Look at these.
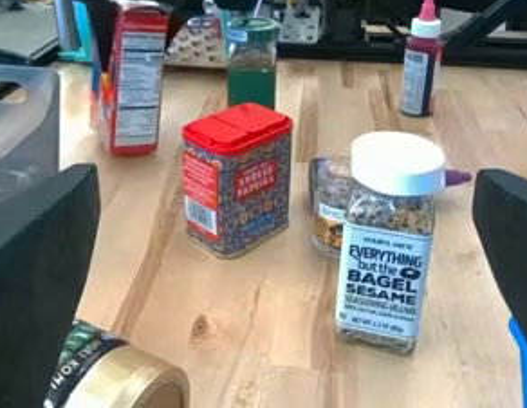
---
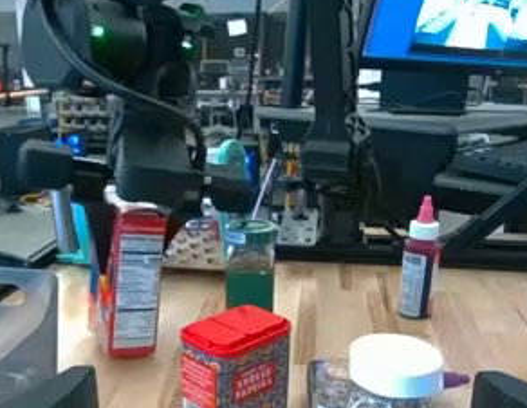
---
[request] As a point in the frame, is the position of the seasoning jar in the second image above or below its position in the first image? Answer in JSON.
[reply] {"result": "below"}
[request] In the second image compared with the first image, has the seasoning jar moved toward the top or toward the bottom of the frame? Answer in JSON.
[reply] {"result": "toward the bottom"}
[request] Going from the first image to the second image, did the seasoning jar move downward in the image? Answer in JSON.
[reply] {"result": "yes"}
